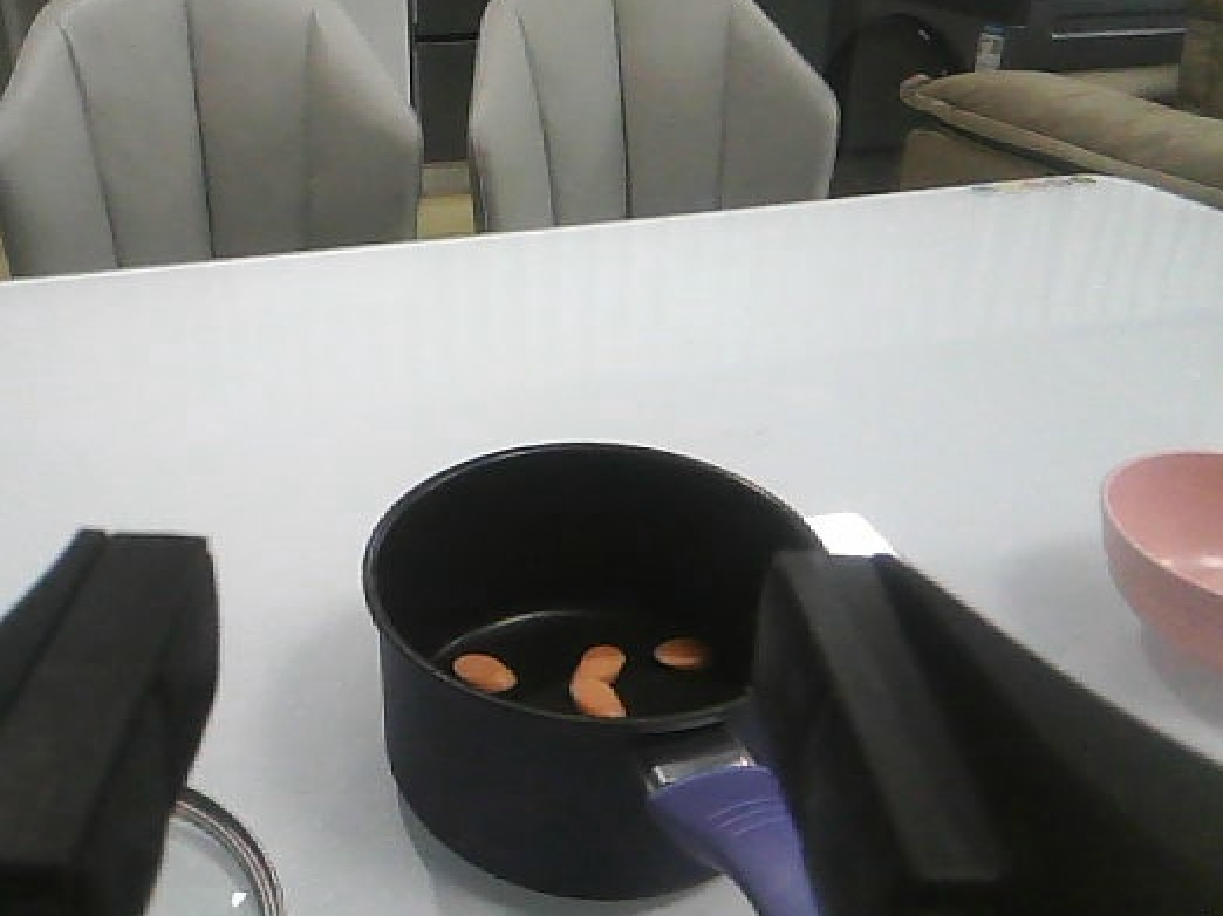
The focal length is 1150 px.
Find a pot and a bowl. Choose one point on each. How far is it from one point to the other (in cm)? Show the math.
Pot: pixel (537, 554), depth ≈ 50.2 cm
Bowl: pixel (1167, 504), depth ≈ 53.0 cm
Gap across the image ≈ 29.0 cm
Depth gap = 53.0 - 50.2 = 2.8 cm
Straight-line distance = sqrt(gap across the image^2 + depth gap^2) = sqrt(29.0^2 + 2.8^2) = 29.1 cm
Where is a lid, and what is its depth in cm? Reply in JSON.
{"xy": [214, 886], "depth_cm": 39.4}
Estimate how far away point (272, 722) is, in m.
0.463
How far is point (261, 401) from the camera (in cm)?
72.4
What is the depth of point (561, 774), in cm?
35.2
